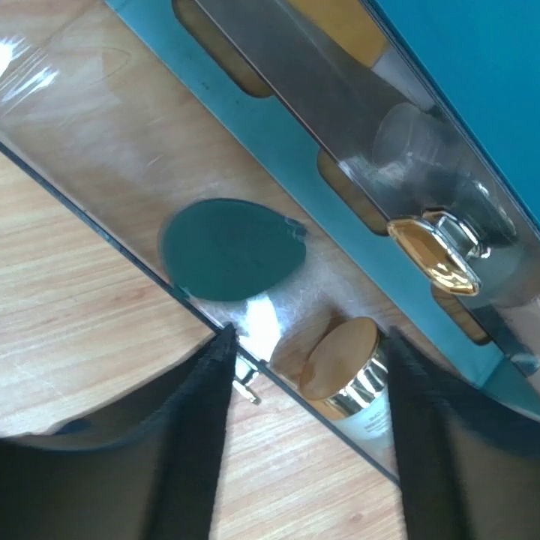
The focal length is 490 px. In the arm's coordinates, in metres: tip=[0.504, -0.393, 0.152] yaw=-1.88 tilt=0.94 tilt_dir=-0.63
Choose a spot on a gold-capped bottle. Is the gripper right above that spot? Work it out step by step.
Gold-capped bottle: pixel (344, 369)
Spot straight below the gripper: (220, 307)
Offset right in the image ≈ 0.055 m
Offset up in the image ≈ -0.030 m
Image right, in the arm's axes = (cos(yaw), sin(yaw)) = (cos(-1.88), sin(-1.88)) = (-0.304, -0.953)
Image up, in the arm's axes = (-sin(yaw), cos(yaw)) = (0.953, -0.304)
Move = offset right × image right + offset up × image up = 0.055 × (-0.304, -0.953) + (-0.030) × (0.953, -0.304) = (-0.045, -0.043) m
Goal = tip + move = (0.504, -0.393) + (-0.045, -0.043) = (0.459, -0.436) m
Length of the move = √((-0.045)² + (-0.043)²) = 0.062 m
Lined up (within 0.02 m)? 0.062 ≥ 0.02, so no
